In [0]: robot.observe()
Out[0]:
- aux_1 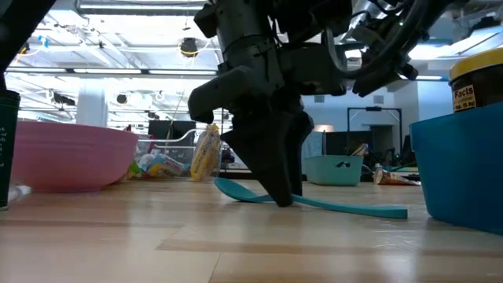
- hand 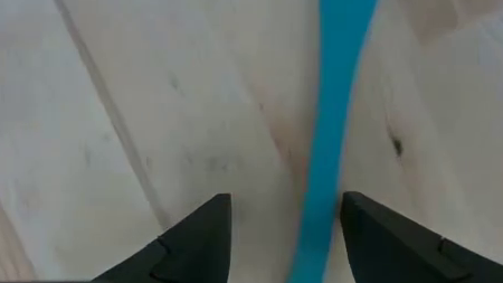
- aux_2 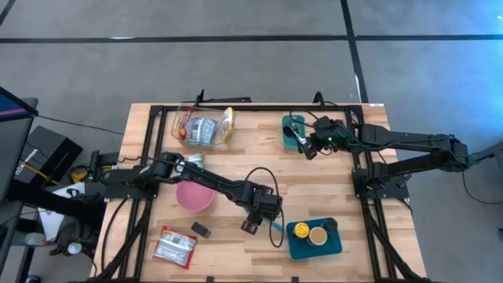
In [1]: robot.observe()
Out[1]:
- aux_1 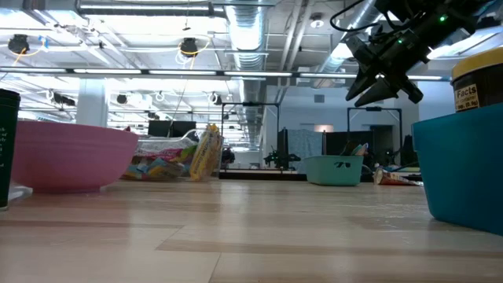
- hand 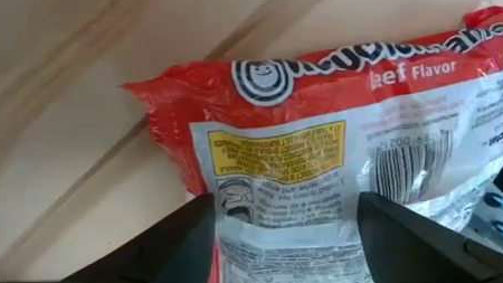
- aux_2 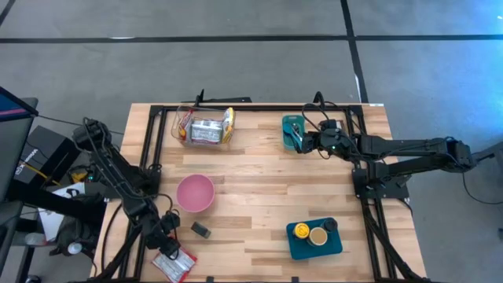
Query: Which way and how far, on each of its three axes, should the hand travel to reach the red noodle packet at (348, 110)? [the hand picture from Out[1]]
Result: 0.014 m to the right / 0.031 m up / 0.001 m forward
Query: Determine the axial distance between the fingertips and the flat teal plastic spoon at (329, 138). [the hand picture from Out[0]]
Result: 0.009 m
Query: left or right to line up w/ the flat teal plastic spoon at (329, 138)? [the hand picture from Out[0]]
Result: Right
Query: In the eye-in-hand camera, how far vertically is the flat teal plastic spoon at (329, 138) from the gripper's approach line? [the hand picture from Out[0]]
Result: 0.020 m up
